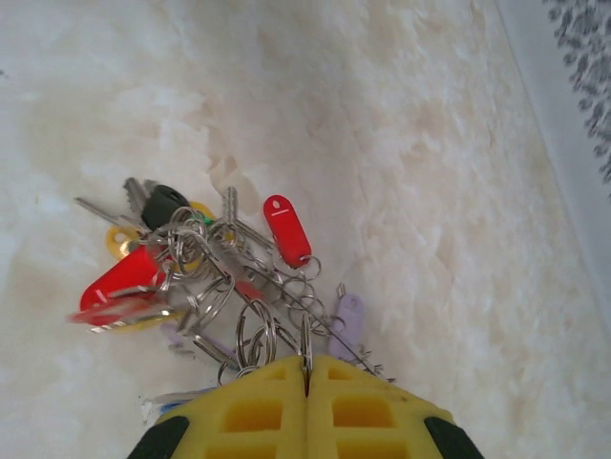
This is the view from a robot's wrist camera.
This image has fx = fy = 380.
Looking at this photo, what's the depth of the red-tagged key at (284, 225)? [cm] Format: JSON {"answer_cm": 23.8}
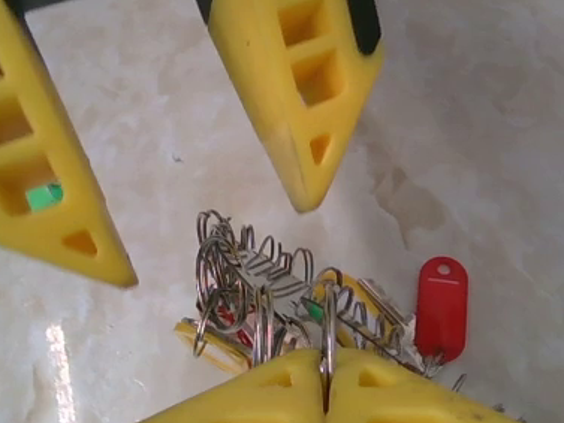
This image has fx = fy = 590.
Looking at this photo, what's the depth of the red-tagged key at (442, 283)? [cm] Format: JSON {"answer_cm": 26.1}
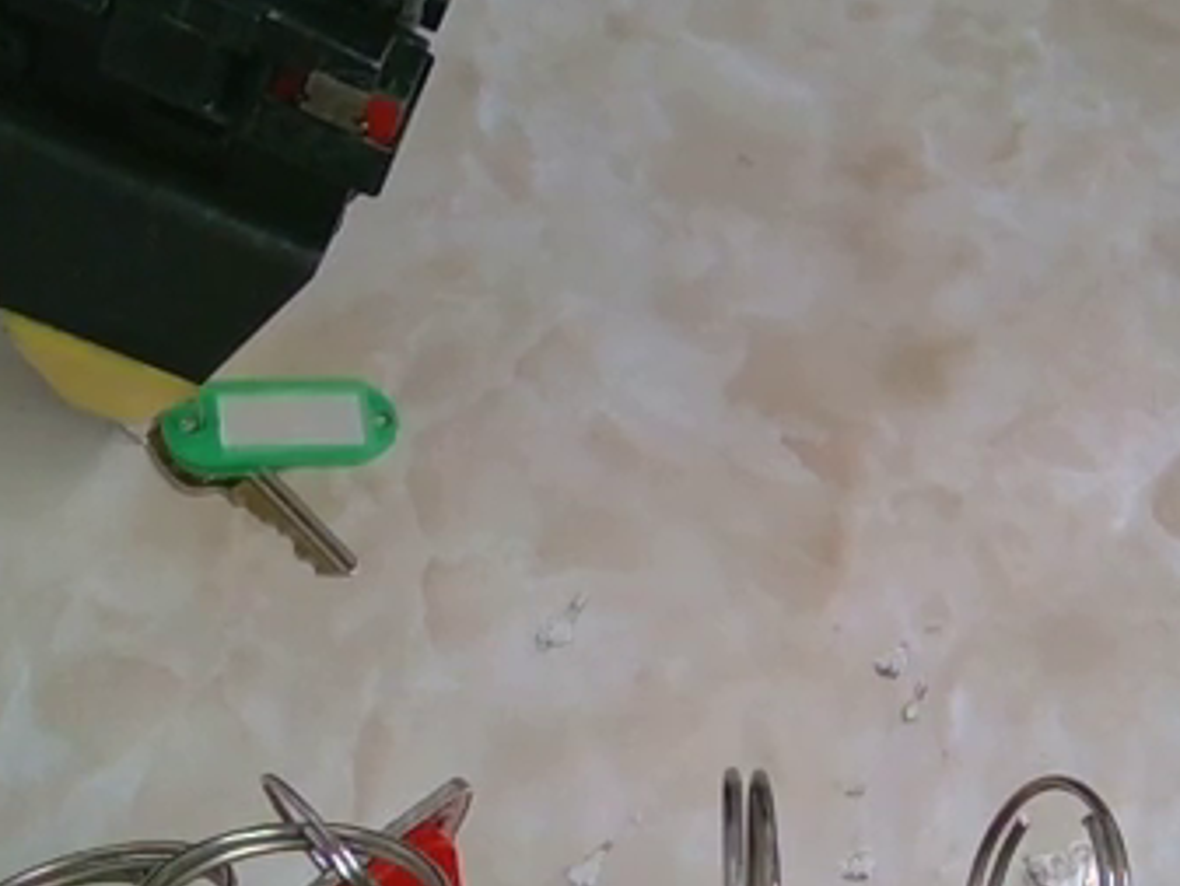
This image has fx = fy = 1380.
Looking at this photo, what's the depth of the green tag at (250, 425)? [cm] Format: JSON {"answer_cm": 28.6}
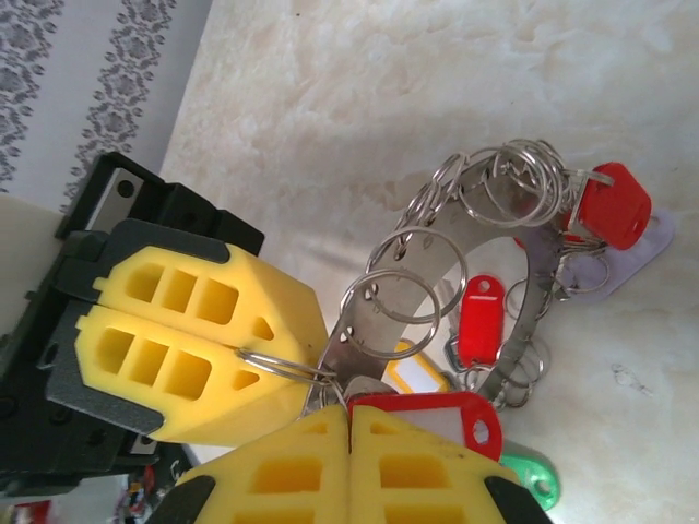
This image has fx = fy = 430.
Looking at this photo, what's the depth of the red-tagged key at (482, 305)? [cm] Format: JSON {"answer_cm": 21.5}
